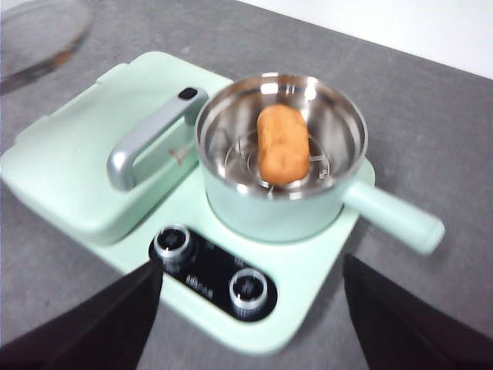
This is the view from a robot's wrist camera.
**Could you estimate the x, y, z coordinates of the orange-brown potato relative to the camera? I'd like them in cm, and the axes are x right, y down, z forward.**
(2.7, -3.5, 31.0)

**Determine where the small steamer lies with respect to the gripper's fingertips, reporting x, y, z in cm with camera axes x right, y down, z forward.**
(0.7, -0.7, 17.0)

